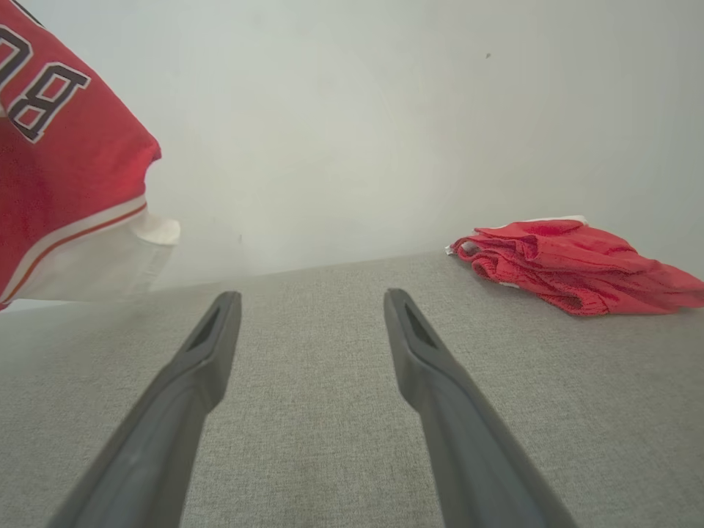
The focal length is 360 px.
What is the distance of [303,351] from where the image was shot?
0.281 m

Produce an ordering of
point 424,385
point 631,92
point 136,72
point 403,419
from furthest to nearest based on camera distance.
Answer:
point 631,92 > point 136,72 > point 403,419 > point 424,385

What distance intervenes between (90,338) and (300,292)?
21.5 centimetres

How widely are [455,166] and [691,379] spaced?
1.302 feet

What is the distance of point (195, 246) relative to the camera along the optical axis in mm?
570

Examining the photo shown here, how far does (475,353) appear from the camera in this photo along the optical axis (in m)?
0.265

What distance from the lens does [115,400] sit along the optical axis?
0.247 m

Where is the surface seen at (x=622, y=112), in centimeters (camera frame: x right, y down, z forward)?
(38.9, -21.8, 54.6)

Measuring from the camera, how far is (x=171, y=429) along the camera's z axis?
6.3cm

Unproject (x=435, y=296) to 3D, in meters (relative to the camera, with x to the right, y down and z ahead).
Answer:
(0.078, 0.031, 0.340)

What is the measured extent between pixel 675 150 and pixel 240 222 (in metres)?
0.679

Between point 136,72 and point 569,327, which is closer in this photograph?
point 569,327

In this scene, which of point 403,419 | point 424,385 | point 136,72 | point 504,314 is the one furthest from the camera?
point 136,72

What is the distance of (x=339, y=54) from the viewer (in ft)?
1.591

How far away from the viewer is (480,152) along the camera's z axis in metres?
0.552

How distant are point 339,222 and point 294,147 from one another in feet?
0.431

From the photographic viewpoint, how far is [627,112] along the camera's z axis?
0.545 meters

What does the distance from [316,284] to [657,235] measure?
0.611 m

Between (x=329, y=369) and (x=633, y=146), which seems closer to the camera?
(x=329, y=369)

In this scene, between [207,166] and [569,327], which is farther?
[207,166]

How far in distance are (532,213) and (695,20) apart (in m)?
0.319

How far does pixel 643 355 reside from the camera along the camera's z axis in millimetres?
256

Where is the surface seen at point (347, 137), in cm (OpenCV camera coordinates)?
(-0.7, -18.1, 52.6)
